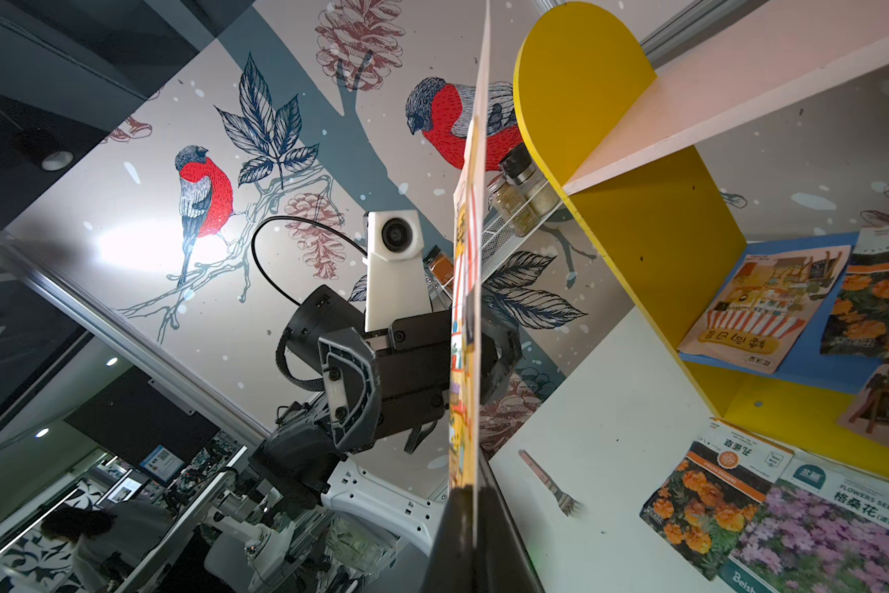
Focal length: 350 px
1. Could you estimate how far the marigold packet at (706, 501) is from the camera?
around 44.8 centimetres
